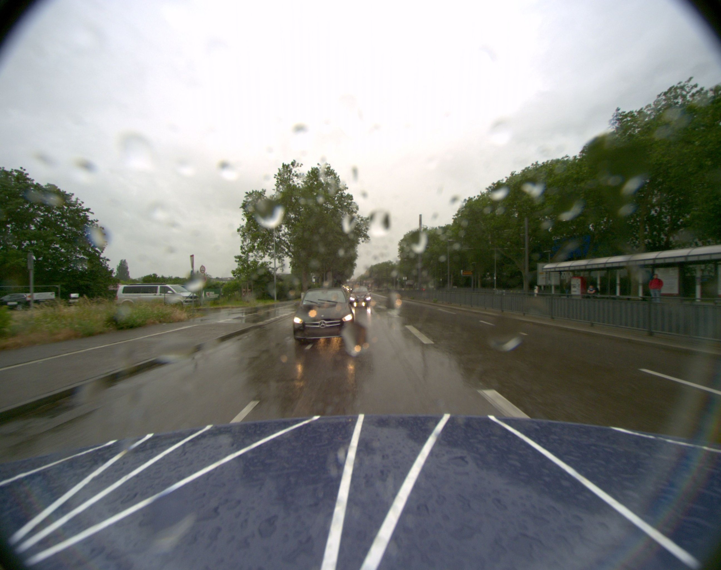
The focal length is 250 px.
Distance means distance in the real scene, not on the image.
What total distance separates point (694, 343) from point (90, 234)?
5089cm

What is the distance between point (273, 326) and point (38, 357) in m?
6.73

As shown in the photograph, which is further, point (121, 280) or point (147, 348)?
point (121, 280)

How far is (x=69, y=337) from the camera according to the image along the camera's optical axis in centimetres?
718

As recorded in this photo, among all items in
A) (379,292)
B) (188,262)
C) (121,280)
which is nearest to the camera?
(188,262)

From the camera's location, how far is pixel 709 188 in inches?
801

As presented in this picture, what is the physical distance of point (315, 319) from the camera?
22.2 feet

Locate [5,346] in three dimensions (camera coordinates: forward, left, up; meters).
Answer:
(6.10, 8.59, -1.42)

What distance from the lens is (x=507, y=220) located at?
1404 inches

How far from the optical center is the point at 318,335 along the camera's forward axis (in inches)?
262

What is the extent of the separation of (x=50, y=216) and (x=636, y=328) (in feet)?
172

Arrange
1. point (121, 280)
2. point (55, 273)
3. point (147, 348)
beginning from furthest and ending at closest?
1. point (121, 280)
2. point (55, 273)
3. point (147, 348)

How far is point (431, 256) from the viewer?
70427mm

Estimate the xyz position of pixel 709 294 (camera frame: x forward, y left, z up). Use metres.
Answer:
(13.81, -18.97, -0.37)

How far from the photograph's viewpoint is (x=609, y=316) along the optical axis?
7.08 meters

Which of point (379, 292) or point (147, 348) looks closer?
point (147, 348)

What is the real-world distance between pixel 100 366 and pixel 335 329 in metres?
5.02

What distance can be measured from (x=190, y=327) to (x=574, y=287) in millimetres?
27556

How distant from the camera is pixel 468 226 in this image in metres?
40.7

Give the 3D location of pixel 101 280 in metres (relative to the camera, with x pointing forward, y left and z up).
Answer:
(32.62, 33.56, 0.94)

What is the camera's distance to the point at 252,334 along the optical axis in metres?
9.66

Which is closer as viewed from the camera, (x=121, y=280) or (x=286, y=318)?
(x=286, y=318)

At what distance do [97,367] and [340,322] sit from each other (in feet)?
17.2
